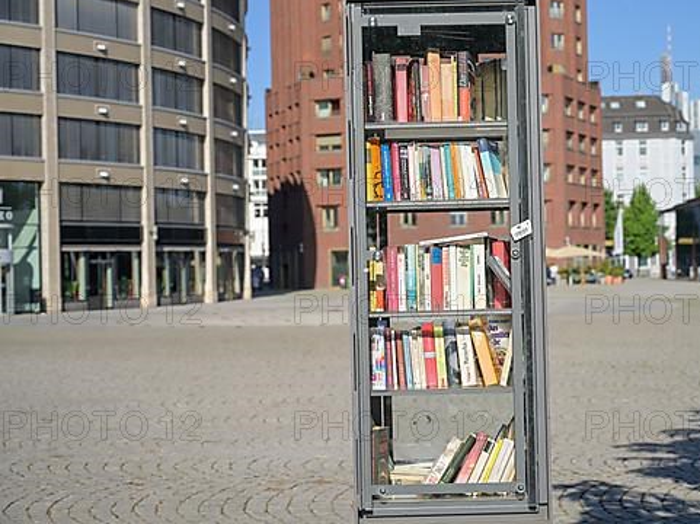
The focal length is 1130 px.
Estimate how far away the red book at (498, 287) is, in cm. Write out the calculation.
Endpoints: (500, 240), (502, 307)
True span ≈ 36.7 cm
Apparent span = sqrt((502 - 500)^2 + (307 - 240)^2) = 67 px
Distance from the camera = focal length * true span / apparent span = 1130 * 36.7 / 67 = 619.0 cm
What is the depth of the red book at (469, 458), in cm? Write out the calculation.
Endpoints: (483, 433), (460, 483)
True span ≈ 30.4 cm
Apparent span = sqrt((483 - 460)^2 + (483 - 433)^2) = 55 px
Distance from the camera = focal length * true span / apparent span = 1130 * 30.4 / 55 = 624.6 cm
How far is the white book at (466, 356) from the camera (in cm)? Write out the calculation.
Endpoints: (463, 326), (470, 387)
True span ≈ 32.8 cm
Apparent span = sqrt((470 - 463)^2 + (387 - 326)^2) = 61 px
Distance from the camera = focal length * true span / apparent span = 1130 * 32.8 / 61 = 607.6 cm
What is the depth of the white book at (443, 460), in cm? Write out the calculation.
Endpoints: (457, 437), (429, 484)
True span ≈ 30.0 cm
Apparent span = sqrt((457 - 429)^2 + (484 - 437)^2) = 55 px
Distance from the camera = focal length * true span / apparent span = 1130 * 30.0 / 55 = 616.4 cm
